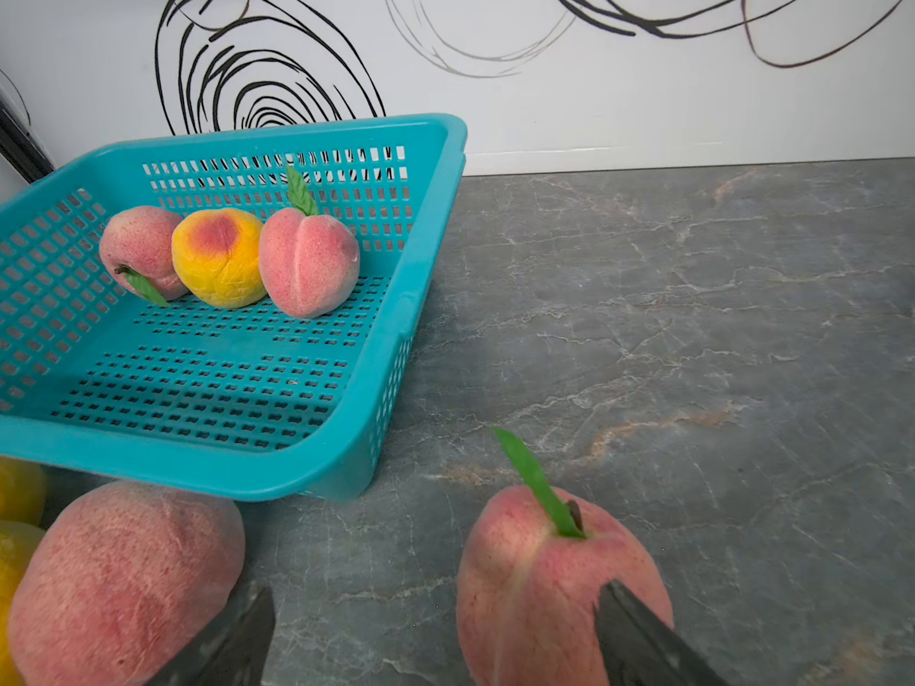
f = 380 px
Which word, right or left, makes 'the yellow peach seen at x=216, y=236 is not to the ___ of the gripper' true from the camera's view?
Right.
Which way, right or left, is the wrong direction to pan the camera to centre the yellow peach seen at x=216, y=236?
Right.
